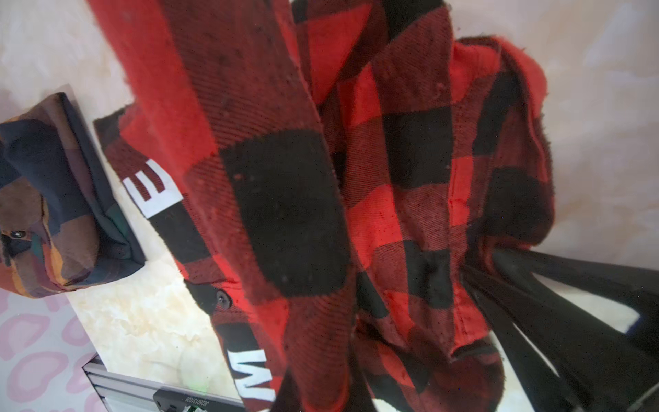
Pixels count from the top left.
By my estimate, pixel x=143, y=326 is 33 cm from the camera.
By my estimate, the plaid shirt seen at x=54, y=213 is 24 cm from the camera.
By my estimate, the flannel seen at x=356, y=179 is 13 cm from the camera.
By my estimate, pixel x=398, y=347 is 17 cm from the camera.
By my estimate, pixel x=219, y=156 is 5 cm from the camera.
By my estimate, pixel x=568, y=310 is 9 cm from the camera.
